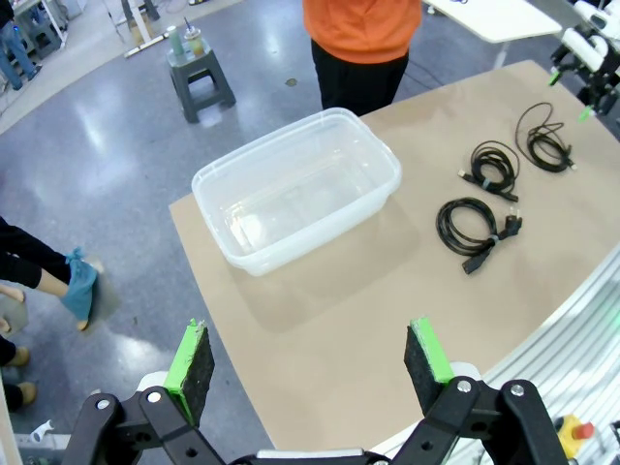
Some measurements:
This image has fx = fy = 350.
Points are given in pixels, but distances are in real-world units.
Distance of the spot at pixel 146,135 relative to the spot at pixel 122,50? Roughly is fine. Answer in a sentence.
The estimated distance from the spot at pixel 146,135 to the spot at pixel 122,50 is 142 centimetres.
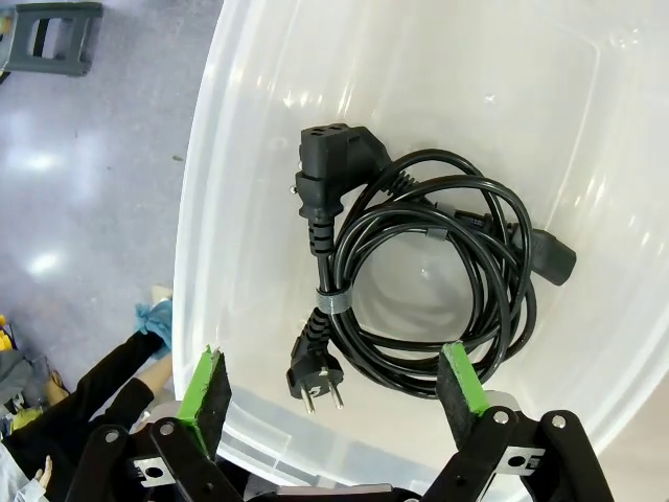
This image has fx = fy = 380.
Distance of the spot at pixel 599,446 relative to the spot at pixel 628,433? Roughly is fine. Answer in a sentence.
The estimated distance from the spot at pixel 599,446 to the spot at pixel 628,433 is 20 centimetres.
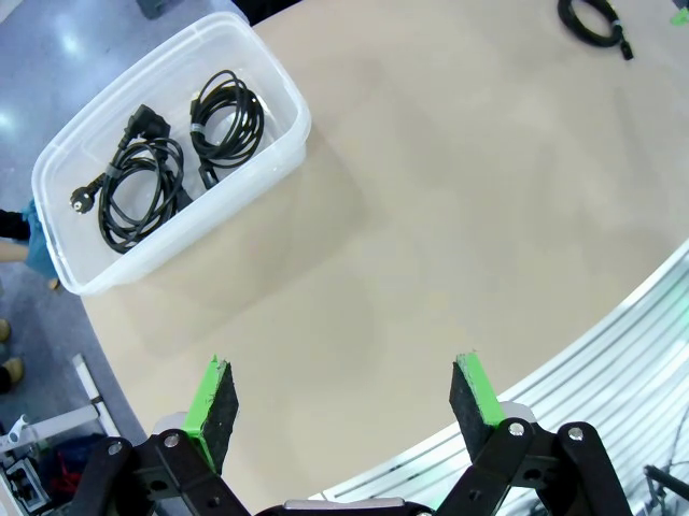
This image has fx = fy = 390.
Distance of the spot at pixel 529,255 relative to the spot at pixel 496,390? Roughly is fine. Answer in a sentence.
The estimated distance from the spot at pixel 529,255 to the spot at pixel 496,390 is 17 centimetres.
